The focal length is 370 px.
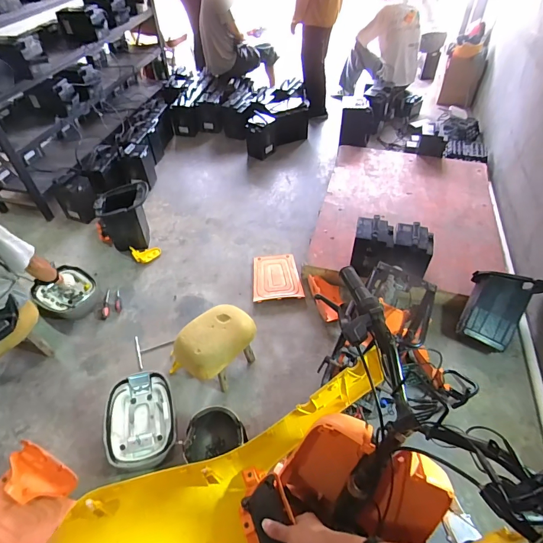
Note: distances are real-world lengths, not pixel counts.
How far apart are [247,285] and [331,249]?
1.729 feet

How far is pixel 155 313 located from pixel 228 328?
0.584 metres

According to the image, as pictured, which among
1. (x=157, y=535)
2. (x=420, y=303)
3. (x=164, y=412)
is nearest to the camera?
(x=157, y=535)

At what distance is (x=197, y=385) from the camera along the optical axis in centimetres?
167.3

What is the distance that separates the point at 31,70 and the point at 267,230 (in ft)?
5.246

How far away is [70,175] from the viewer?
234.2cm

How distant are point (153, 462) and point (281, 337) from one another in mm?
780

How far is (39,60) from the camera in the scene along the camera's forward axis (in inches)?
82.30

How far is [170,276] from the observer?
2.132 metres

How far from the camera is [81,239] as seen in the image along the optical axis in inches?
91.34

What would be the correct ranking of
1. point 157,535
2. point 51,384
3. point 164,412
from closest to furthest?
point 157,535 → point 164,412 → point 51,384

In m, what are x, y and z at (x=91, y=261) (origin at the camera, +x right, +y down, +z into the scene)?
(-1.076, -0.058, 2.190)

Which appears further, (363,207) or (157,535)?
(363,207)

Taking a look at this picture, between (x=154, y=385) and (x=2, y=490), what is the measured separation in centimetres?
61.8

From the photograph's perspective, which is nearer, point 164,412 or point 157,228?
point 164,412

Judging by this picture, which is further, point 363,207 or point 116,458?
point 363,207

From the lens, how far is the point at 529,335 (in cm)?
194.1

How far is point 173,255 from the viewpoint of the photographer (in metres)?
2.245

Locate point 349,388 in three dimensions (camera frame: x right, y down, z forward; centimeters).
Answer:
(16.1, 24.1, 75.2)

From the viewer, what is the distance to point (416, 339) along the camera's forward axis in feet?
4.280

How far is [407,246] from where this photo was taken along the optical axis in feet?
5.981

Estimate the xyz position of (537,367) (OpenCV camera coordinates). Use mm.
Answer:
(1343, 482, 1847)

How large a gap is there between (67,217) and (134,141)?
0.714m
